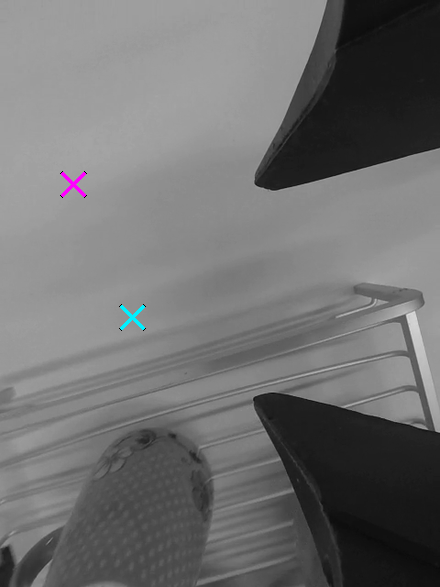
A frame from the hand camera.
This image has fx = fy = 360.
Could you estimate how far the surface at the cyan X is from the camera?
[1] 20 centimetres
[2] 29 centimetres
[2] 29 centimetres
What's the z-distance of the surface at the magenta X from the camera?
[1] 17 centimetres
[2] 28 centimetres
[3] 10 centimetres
[2] 28 centimetres
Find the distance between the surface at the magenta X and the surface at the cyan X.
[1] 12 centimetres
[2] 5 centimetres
[1] 12 centimetres
